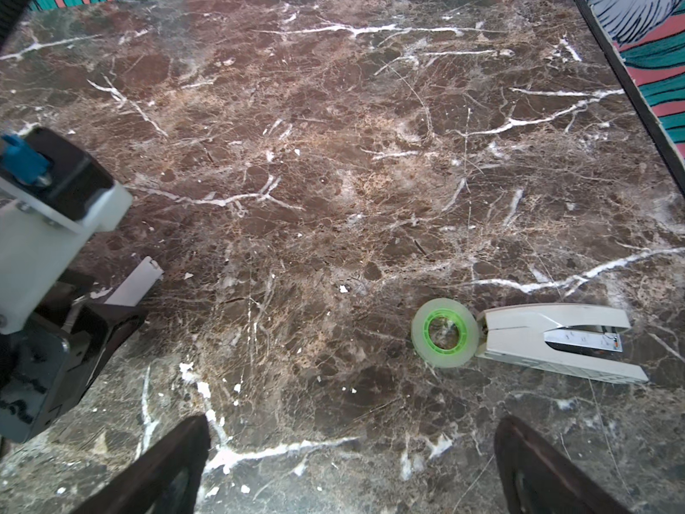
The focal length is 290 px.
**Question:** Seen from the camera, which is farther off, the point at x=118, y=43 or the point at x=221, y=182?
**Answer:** the point at x=118, y=43

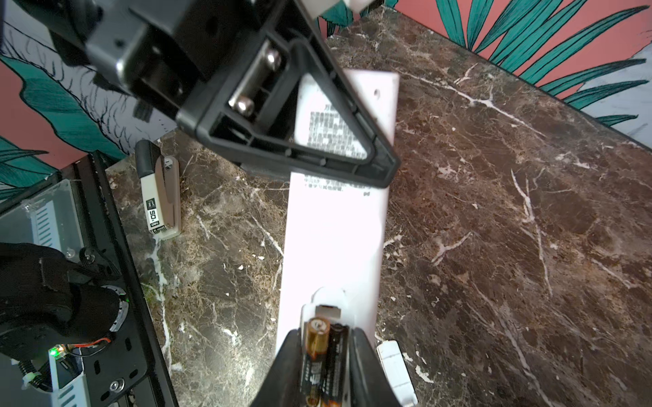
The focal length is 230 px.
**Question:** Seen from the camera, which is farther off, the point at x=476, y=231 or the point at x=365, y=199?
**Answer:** the point at x=476, y=231

